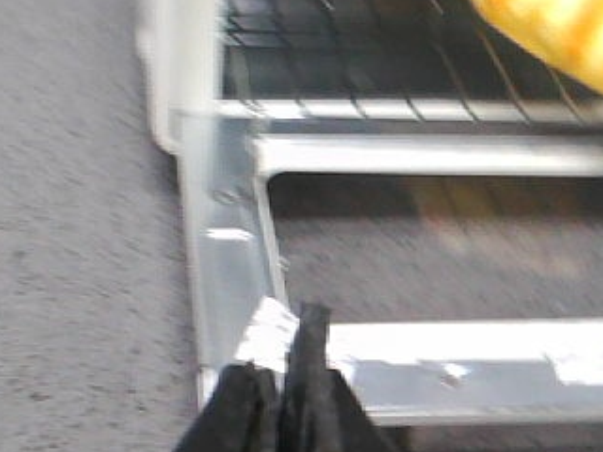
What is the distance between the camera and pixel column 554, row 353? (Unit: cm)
32.8 cm
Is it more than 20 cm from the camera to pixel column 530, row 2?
Yes
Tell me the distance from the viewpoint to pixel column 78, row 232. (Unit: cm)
39.6 cm
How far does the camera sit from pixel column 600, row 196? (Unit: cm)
46.4 cm
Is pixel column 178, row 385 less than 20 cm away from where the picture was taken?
No
